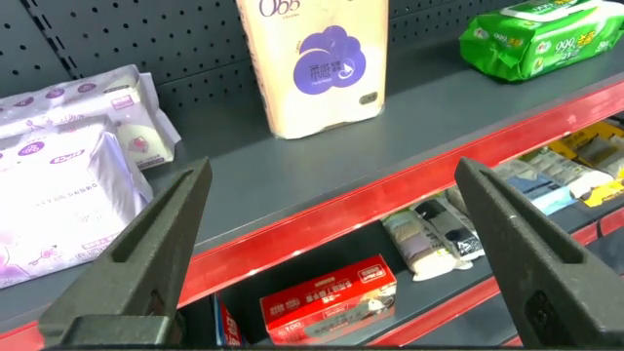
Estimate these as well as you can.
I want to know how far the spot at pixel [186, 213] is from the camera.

10.5 cm.

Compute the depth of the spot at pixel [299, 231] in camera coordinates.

31.9 cm.

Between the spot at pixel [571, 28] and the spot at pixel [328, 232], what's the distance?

42.5 cm.

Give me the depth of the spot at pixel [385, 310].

61.2 cm.

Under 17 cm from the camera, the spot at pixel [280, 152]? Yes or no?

No.

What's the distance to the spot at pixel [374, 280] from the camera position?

56.9 cm.

